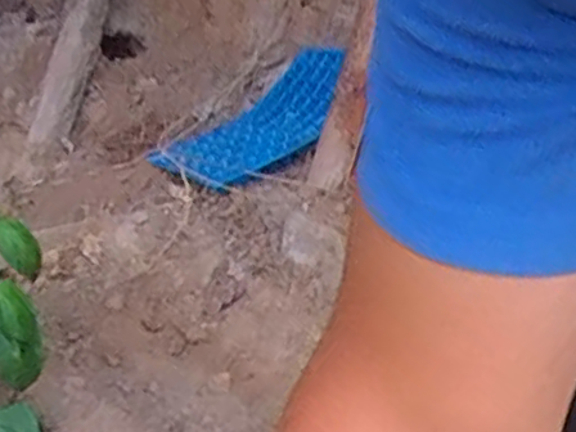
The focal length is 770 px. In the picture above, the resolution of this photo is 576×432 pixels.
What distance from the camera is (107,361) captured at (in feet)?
3.41

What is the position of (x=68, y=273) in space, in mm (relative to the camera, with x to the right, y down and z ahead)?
(-332, 87, 1173)

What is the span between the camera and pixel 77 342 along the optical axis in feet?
3.43

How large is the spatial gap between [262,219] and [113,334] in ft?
1.18

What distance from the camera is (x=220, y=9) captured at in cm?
221.8

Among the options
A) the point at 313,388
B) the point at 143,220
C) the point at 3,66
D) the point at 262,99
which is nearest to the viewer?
the point at 313,388

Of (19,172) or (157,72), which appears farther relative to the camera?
(157,72)

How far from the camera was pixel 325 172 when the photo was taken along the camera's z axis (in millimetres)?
1340

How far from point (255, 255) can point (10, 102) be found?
0.91 meters

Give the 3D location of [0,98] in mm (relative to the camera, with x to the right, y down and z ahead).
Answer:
(-687, -282, 1858)

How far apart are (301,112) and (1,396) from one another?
951mm

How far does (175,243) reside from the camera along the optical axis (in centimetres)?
131.2

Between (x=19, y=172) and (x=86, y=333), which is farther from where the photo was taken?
(x=19, y=172)

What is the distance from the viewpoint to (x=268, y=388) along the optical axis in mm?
1046

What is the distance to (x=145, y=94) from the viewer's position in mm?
1995

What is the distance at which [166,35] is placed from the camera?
2.12 m

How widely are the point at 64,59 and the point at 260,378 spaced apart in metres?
1.31

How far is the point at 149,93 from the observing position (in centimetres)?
200.8

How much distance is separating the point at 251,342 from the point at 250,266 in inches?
6.94

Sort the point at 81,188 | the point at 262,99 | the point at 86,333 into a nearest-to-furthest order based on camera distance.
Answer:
the point at 86,333, the point at 81,188, the point at 262,99

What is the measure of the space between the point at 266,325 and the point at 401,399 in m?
0.92

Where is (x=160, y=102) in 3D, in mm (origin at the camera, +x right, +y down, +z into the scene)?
(-321, -286, 1939)

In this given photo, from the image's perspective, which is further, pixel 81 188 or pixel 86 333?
pixel 81 188
